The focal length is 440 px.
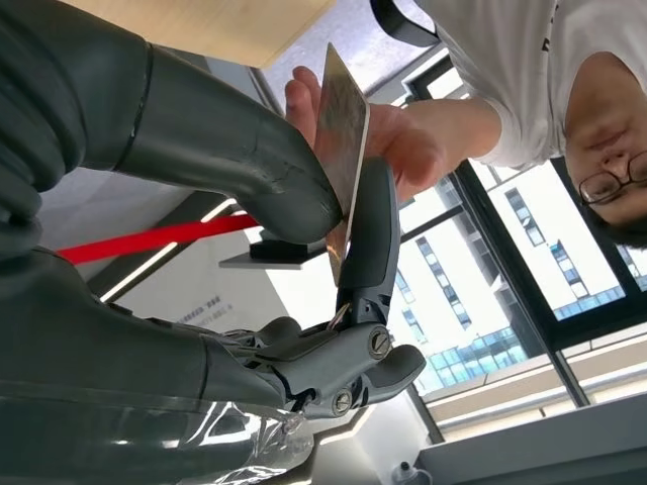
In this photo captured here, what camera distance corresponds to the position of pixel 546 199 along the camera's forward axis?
135.75 inches

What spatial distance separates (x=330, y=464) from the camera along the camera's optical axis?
3445mm

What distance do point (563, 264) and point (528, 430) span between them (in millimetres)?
1376

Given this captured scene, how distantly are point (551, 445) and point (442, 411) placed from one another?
1212 mm

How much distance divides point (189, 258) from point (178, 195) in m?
0.596

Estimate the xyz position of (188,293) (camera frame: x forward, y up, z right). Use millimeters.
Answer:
(3901, -453, -1188)

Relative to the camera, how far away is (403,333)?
4395 millimetres

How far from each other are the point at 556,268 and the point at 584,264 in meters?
0.208

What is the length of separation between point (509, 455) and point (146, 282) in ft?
11.607

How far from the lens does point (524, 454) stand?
3.411 meters

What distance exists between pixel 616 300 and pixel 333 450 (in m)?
2.506

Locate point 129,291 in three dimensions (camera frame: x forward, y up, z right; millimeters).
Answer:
(4266, -474, -1859)

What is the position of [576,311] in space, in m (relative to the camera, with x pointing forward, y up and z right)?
(3.385, -0.558, 2.042)

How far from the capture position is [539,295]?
11.518 ft

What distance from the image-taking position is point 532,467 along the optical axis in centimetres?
338.3

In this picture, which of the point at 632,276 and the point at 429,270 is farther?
the point at 429,270

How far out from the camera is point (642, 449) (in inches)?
116.53

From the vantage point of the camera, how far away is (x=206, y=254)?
375.5 centimetres

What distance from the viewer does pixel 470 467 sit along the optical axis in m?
3.651
